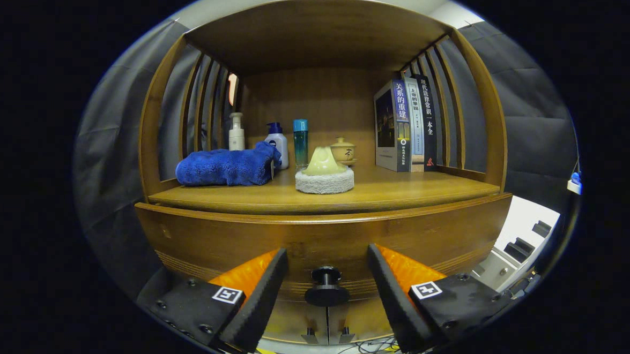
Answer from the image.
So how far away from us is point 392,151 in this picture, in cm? 36.7 centimeters
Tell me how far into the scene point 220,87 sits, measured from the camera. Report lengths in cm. 40.0 centimeters
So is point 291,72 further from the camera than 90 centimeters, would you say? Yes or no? no
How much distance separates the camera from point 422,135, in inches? 12.5 inches
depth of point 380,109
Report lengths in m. 0.419 meters
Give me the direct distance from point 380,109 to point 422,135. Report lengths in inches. 6.3 inches
